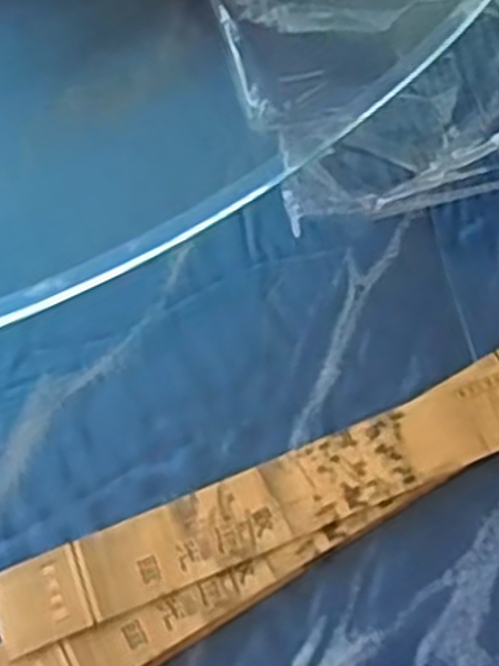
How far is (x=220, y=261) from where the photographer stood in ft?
1.34

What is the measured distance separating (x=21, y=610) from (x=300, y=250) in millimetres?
173

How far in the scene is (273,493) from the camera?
0.36 meters

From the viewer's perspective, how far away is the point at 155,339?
1.306 ft

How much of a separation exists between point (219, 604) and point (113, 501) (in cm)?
5.8

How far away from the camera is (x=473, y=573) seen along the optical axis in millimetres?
357

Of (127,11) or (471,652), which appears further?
(127,11)

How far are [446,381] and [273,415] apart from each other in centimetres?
6.9

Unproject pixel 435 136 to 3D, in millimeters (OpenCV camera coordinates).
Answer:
(82, -86, 420)

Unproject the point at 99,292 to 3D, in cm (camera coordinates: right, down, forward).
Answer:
(-6.1, -1.7, 40.6)

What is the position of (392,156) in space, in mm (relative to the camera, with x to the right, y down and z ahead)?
(62, -76, 416)

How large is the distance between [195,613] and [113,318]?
0.12 metres

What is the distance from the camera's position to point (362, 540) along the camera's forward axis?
362 millimetres

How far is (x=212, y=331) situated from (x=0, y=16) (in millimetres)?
175

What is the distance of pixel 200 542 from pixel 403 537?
7.4 centimetres

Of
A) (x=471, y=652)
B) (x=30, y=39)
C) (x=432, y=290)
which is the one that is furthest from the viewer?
(x=30, y=39)

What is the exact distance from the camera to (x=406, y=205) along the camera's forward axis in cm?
40.7

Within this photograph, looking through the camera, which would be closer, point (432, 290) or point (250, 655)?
point (250, 655)

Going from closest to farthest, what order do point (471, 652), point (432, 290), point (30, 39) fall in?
1. point (471, 652)
2. point (432, 290)
3. point (30, 39)

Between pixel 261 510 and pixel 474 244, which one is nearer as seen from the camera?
pixel 261 510

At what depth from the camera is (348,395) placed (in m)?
0.38

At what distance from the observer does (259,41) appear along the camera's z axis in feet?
1.38

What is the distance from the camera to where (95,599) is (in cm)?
35.4
